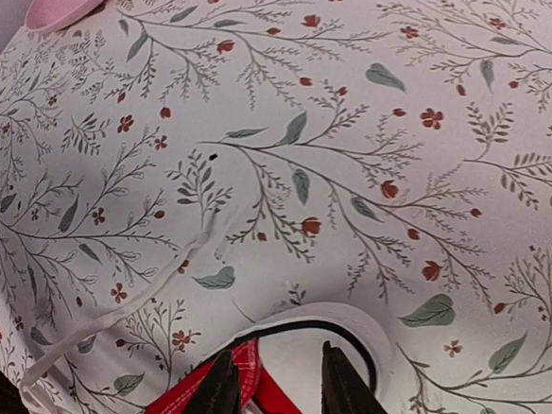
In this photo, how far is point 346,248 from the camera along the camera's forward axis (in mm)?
185

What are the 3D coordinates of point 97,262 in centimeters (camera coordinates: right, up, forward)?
(-13.3, -4.2, 21.4)

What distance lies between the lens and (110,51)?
10.78 inches

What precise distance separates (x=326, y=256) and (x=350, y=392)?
0.120m

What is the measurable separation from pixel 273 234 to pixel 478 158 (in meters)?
0.143

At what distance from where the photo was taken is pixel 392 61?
210mm

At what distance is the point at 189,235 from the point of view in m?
0.205

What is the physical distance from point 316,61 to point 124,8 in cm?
24.6

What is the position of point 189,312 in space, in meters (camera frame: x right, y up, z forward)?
(-0.055, -0.067, 0.192)

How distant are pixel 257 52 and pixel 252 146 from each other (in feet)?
0.273

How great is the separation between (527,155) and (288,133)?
0.558 feet

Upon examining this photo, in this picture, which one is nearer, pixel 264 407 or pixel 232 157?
pixel 264 407

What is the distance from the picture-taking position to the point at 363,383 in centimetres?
7.1

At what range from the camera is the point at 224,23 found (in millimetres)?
250

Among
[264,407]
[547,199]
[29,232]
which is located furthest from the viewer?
[29,232]

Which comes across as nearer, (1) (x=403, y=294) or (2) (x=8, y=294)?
(1) (x=403, y=294)

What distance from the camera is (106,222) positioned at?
22.1 cm

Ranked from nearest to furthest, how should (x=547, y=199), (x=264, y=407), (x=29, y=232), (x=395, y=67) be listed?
(x=264, y=407), (x=547, y=199), (x=395, y=67), (x=29, y=232)

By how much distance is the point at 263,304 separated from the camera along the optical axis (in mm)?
185

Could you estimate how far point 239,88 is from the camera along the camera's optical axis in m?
0.227

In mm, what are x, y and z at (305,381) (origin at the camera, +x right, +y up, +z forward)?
(13, -78, 129)

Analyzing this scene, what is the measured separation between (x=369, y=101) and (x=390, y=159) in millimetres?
44

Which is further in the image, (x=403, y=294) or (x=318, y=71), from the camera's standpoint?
(x=318, y=71)
